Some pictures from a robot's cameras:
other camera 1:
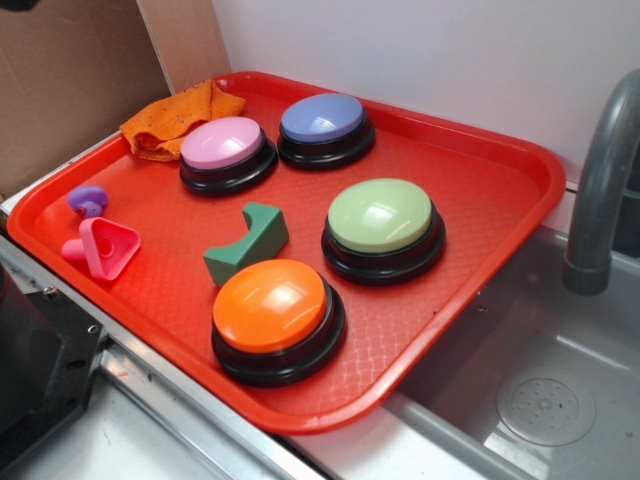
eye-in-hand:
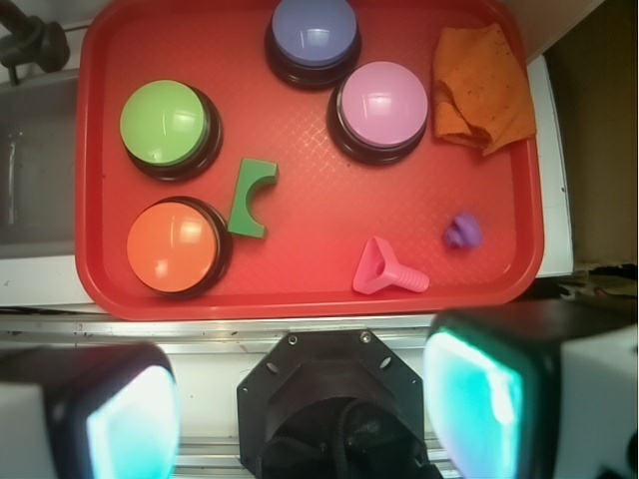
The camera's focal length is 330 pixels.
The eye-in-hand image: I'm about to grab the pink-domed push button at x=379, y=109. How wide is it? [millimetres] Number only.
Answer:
82
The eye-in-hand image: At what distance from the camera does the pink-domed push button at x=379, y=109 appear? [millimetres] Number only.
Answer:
263
